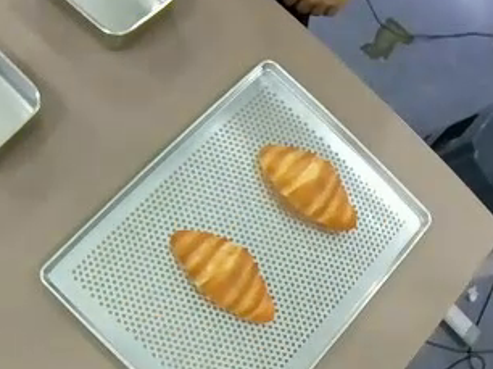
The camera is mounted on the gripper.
Question: What's the end-to-end length of the bread seen at [215, 263], in cm? Roughly is fine.
Answer: Approximately 12 cm.

Question: what is distance of the bread seen at [215, 263] to the camera
(in cm) Roughly is fine.
Answer: Approximately 64 cm.

Question: Could you tell me whether the bread seen at [215, 263] would fit into a gap 20 cm wide? Yes or no?
Answer: Yes.

